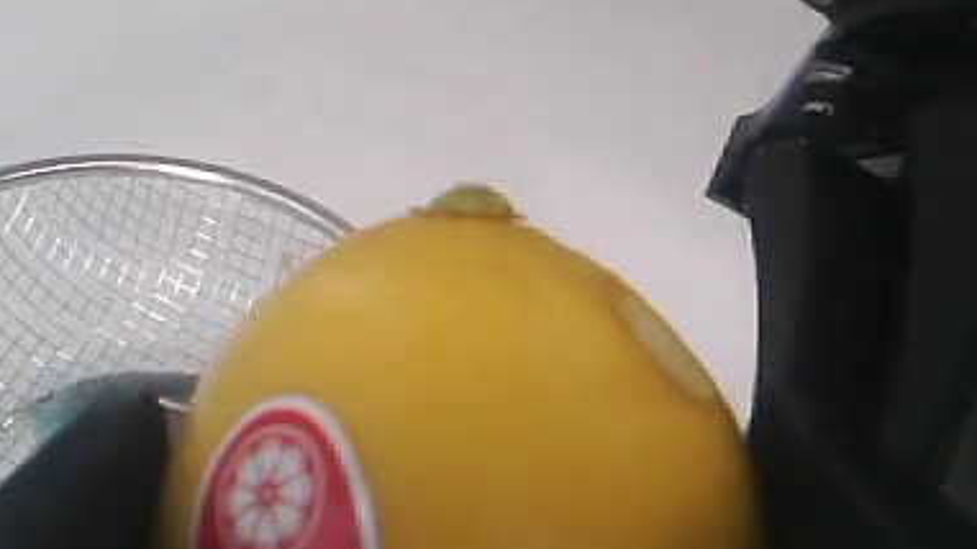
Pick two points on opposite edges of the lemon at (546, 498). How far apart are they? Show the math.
Physical size ≈ 4.9 cm
Endpoints: (162, 498), (755, 498)
Size in the image = 755 - 162 = 593 px
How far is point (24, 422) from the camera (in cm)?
39.6
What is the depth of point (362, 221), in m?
0.502
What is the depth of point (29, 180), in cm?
38.9
